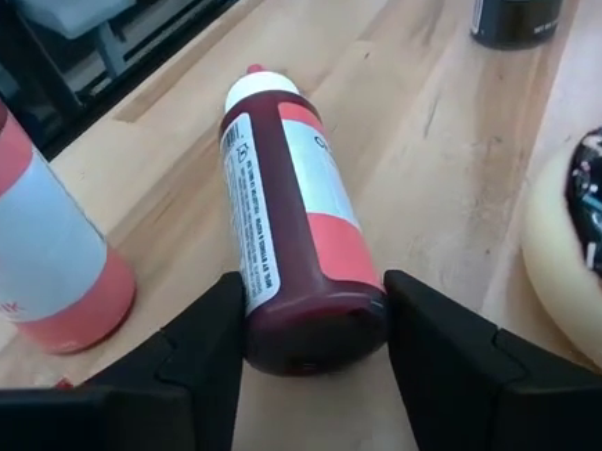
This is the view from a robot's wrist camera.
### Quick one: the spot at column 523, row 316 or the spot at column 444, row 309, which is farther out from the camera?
spot at column 523, row 316

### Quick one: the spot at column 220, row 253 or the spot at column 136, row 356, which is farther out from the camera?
spot at column 220, row 253

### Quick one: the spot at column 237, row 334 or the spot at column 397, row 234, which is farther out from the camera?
spot at column 397, row 234

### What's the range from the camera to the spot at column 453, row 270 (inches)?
5.0

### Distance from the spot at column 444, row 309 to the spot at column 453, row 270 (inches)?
1.7

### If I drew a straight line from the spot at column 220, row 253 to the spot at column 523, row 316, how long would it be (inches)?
3.5

